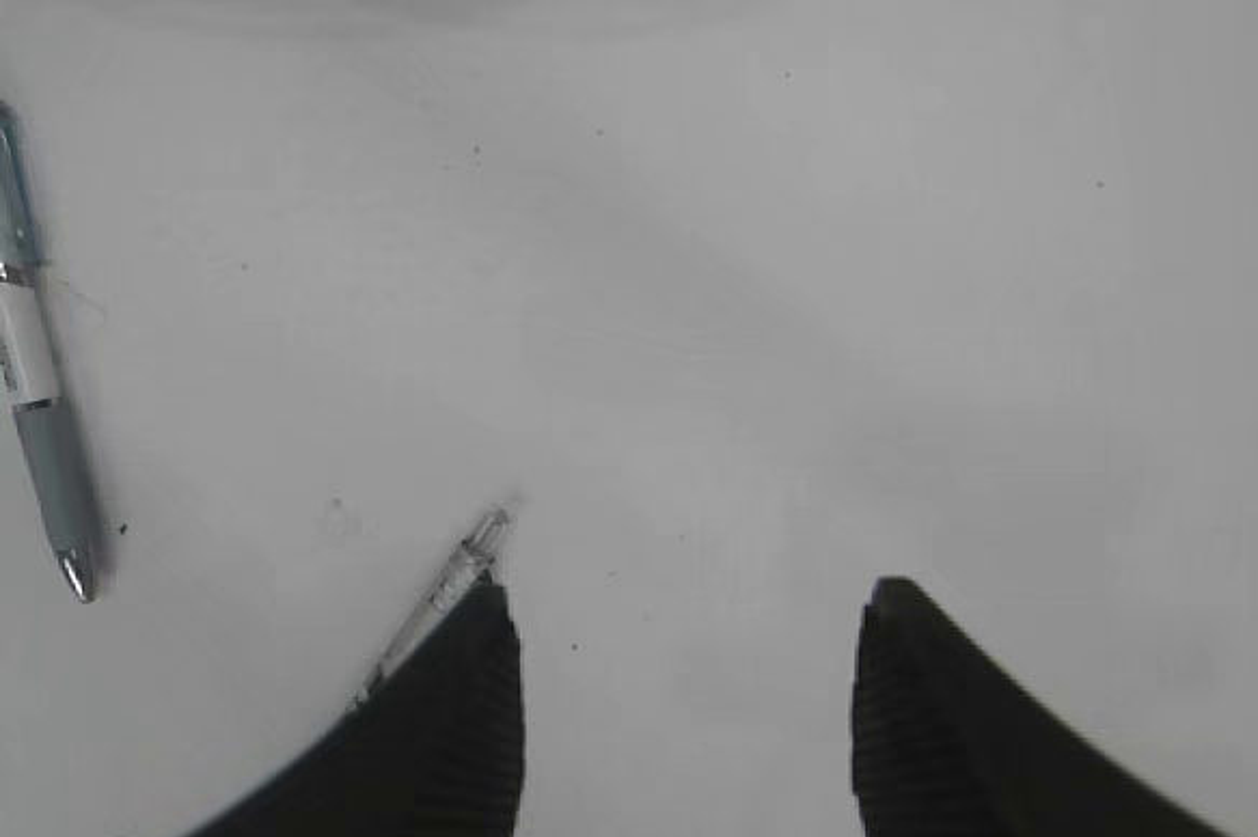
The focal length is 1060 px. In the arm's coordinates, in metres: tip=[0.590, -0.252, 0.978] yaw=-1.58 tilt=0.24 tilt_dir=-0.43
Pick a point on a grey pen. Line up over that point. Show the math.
Grey pen: pixel (471, 559)
Where the gripper would land: (606, 344)
Gap right in the picture: about -0.040 m
Gap up in the picture: about -0.059 m
Picture right, in the arm's axes = (cos(yaw), sin(yaw)) = (cos(-1.58), sin(-1.58)) = (-0.009, -1.000)
Picture up, in the arm's axes = (-sin(yaw), cos(yaw)) = (1.000, -0.009)
Move = gap right * picture right + gap up * picture up = -0.040 * (-0.009, -1.000) + (-0.059) * (1.000, -0.009) = (-0.059, 0.041) m
New position = tip + move = (0.590, -0.252) + (-0.059, 0.041) = (0.531, -0.211) m
Length of the move = sqrt((-0.059)^2 + 0.041^2) = 0.072 m
Lined up before the move (within 0.02 m)? 0.072 >= 0.02, so no
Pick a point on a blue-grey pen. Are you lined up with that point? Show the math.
Blue-grey pen: pixel (46, 421)
Where the gripper would land: (606, 344)
Gap right in the picture: about -0.147 m
Gap up in the picture: about -0.015 m
Picture right, in the arm's axes = (cos(yaw), sin(yaw)) = (cos(-1.58), sin(-1.58)) = (-0.009, -1.000)
Picture up, in the arm's axes = (-sin(yaw), cos(yaw)) = (1.000, -0.009)
Move = gap right * picture right + gap up * picture up = -0.147 * (-0.009, -1.000) + (-0.015) * (1.000, -0.009) = (-0.014, 0.147) m
New position = tip + move = (0.590, -0.252) + (-0.014, 0.147) = (0.576, -0.105) m
Length of the move = sqrt((-0.014)^2 + 0.147^2) = 0.148 m
Lined up (within 0.02 m)? 0.148 >= 0.02, so no
